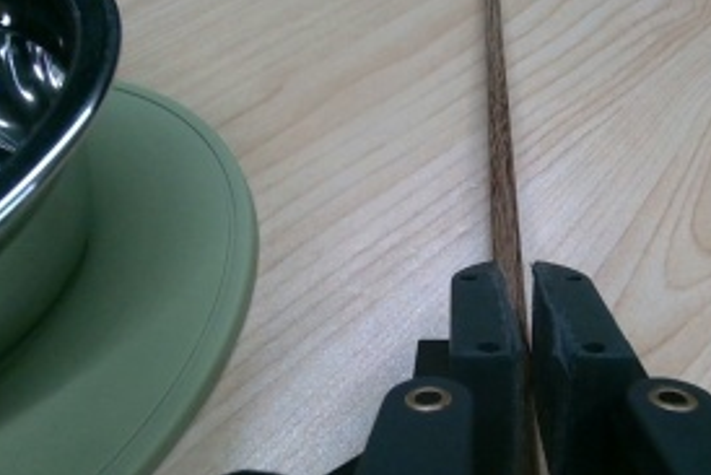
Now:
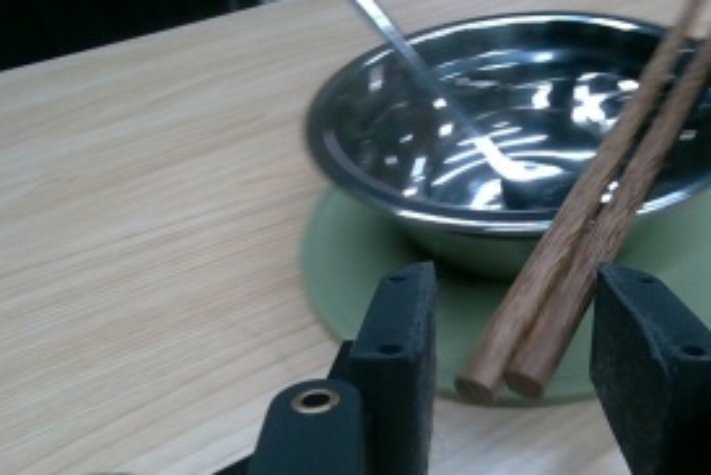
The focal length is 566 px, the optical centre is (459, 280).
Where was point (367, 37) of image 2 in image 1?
out of view
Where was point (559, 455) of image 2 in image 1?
out of view
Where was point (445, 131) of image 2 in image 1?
out of view
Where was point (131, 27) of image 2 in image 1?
out of view
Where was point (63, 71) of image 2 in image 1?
out of view
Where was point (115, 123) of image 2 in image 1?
out of view
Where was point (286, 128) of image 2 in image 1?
out of view
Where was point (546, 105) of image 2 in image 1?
out of view
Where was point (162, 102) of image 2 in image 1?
out of view
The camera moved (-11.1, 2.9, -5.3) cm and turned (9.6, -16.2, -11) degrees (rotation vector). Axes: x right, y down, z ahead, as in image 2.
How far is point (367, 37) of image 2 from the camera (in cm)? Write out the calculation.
In image 1: out of view, so can't triangulate
Depth by eye ~ 35.8 cm
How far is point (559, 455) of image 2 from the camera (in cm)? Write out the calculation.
In image 1: out of view, so can't triangulate
Depth by eye ~ 14.4 cm
